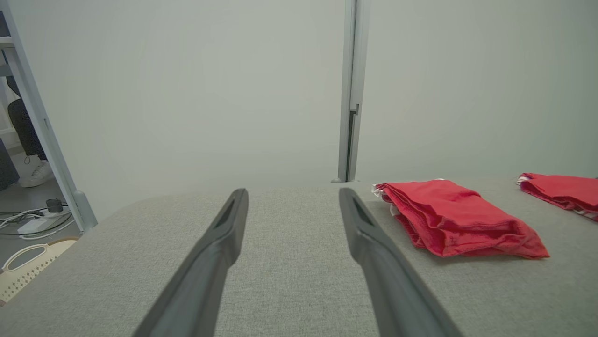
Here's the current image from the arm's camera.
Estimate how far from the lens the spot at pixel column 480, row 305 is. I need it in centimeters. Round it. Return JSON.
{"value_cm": 23}
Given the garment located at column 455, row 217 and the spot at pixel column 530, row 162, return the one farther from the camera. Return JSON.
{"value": "spot at pixel column 530, row 162"}
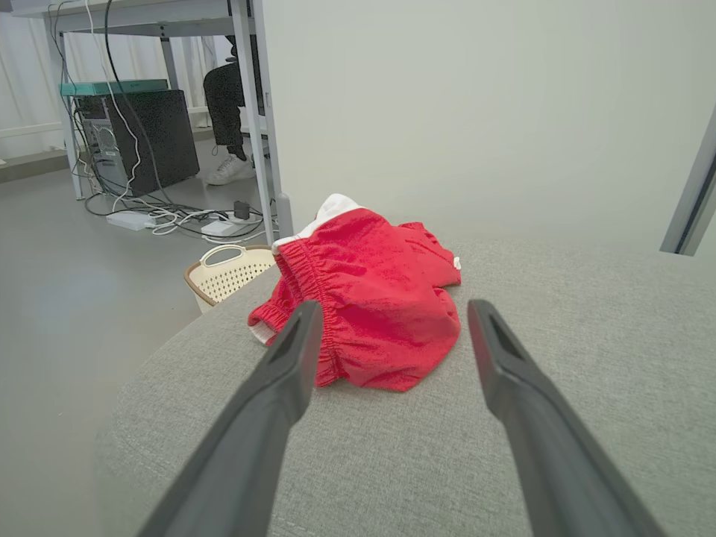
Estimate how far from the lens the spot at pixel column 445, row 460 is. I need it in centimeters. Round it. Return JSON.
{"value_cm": 21}
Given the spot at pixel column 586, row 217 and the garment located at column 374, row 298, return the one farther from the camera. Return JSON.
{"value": "spot at pixel column 586, row 217"}
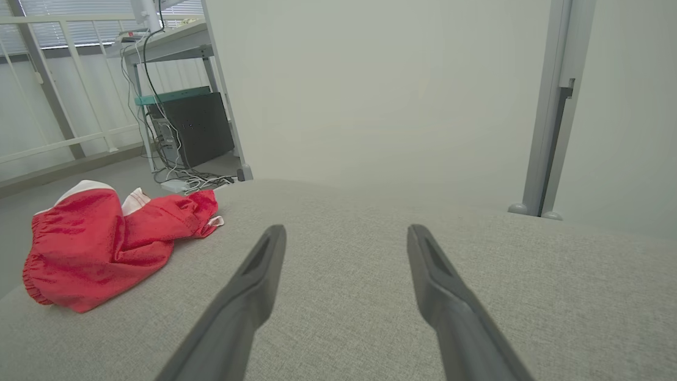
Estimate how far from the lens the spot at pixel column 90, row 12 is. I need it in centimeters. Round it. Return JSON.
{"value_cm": 221}
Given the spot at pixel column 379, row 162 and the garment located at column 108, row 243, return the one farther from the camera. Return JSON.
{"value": "spot at pixel column 379, row 162"}
